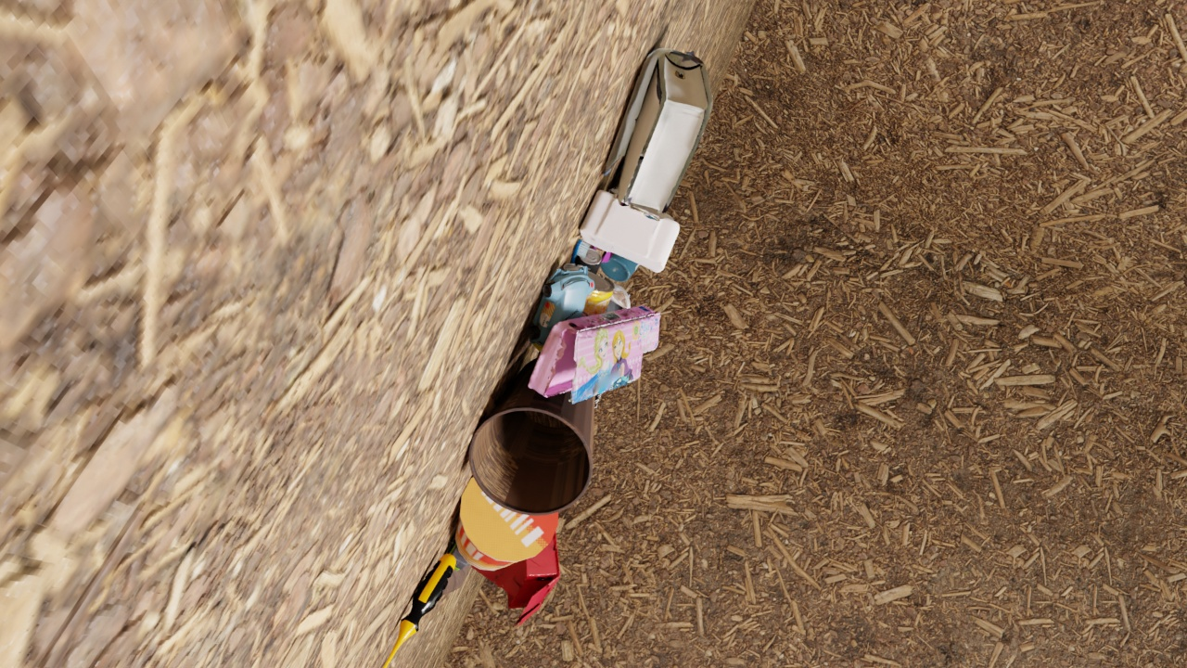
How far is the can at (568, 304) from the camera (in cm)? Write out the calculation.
Edges: (533, 325), (613, 283)
Real size ≈ 10.6 cm
Size in pixels = √((613 - 533)² + (325 - 283)²) = 90 px
Focal length ≈ 850 px
Distance from the camera = focal length · real size / size in pixels = 850 · 10.6 / 90 = 100.1 cm
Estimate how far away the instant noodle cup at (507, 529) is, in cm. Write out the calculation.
Edges: (458, 504), (551, 542)
Real size ≈ 13.0 cm
Size in pixels = √((551 - 458)² + (542 - 504)²) = 100 px
Distance from the camera = focal length · real size / size in pixels = 850 · 13.0 / 100 = 110.5 cm
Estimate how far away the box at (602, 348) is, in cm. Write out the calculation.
Edges: (534, 368), (658, 344)
Real size ≈ 14.3 cm
Size in pixels = √((658 - 534)² + (368 - 344)²) = 126 px
Distance from the camera = focal length · real size / size in pixels = 850 · 14.3 / 126 = 96.5 cm
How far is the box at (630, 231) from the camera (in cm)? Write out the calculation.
Edges: (586, 213), (672, 249)
Real size ≈ 10.8 cm
Size in pixels = √((672 - 586)² + (249 - 213)²) = 93 px
Distance from the camera = focal length · real size / size in pixels = 850 · 10.8 / 93 = 98.7 cm
